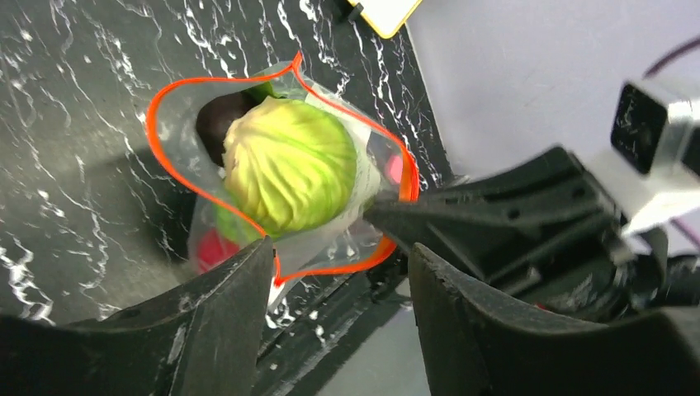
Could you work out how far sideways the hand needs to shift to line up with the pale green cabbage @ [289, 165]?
left: 1.3 inches

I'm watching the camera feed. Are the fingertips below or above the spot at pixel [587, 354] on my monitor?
above

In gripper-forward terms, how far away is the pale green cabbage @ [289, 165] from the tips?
3.0 inches

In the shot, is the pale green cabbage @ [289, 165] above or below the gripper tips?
above

